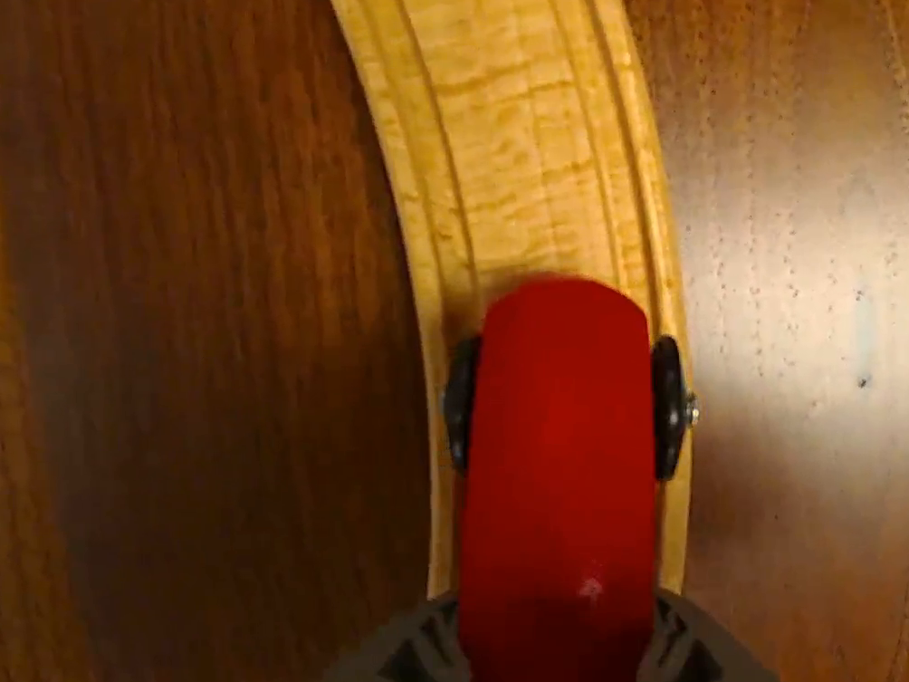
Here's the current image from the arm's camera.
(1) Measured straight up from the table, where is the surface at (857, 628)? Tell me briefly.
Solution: Its height is 0.0 inches.
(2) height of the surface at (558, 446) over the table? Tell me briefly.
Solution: It's 1.4 inches up.
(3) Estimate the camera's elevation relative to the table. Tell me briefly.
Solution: The camera is at 5.6 inches.
